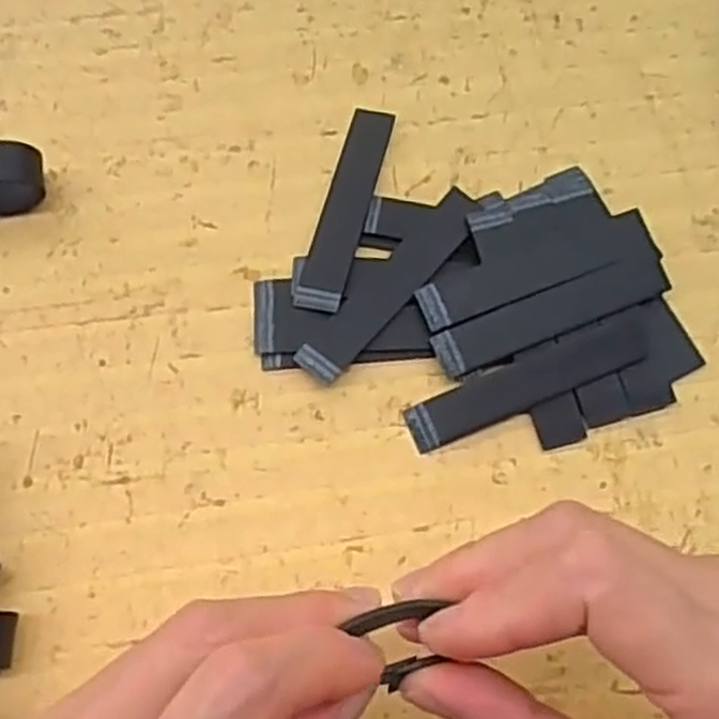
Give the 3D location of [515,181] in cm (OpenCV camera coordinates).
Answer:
(6.3, -7.2, 33.8)

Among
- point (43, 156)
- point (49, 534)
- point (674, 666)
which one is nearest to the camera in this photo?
point (674, 666)

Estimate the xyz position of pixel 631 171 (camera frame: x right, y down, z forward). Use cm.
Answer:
(11.2, -7.7, 34.1)

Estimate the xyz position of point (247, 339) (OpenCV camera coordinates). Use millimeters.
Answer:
(-41, -7, 312)

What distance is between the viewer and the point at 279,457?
298 mm

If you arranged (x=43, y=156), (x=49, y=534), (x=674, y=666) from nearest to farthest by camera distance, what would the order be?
(x=674, y=666)
(x=49, y=534)
(x=43, y=156)

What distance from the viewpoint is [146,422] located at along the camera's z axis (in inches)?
11.84

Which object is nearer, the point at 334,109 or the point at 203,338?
the point at 203,338

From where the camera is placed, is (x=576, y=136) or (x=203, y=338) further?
(x=576, y=136)

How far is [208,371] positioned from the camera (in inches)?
12.11

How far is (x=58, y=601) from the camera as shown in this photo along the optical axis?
0.278 meters

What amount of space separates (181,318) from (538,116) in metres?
0.169

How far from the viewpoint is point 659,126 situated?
1.144ft

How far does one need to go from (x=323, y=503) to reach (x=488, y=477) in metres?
0.059

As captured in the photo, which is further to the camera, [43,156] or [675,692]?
[43,156]

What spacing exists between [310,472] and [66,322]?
10.7 cm

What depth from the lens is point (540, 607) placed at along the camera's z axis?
0.181 m

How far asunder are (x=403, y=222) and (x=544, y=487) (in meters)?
0.113

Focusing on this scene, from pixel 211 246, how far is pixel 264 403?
0.220ft

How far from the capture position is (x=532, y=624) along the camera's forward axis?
18.3 centimetres

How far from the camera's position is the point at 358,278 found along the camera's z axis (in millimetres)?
315

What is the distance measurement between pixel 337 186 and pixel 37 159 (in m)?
0.115

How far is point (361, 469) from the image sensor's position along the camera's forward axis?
0.975 ft
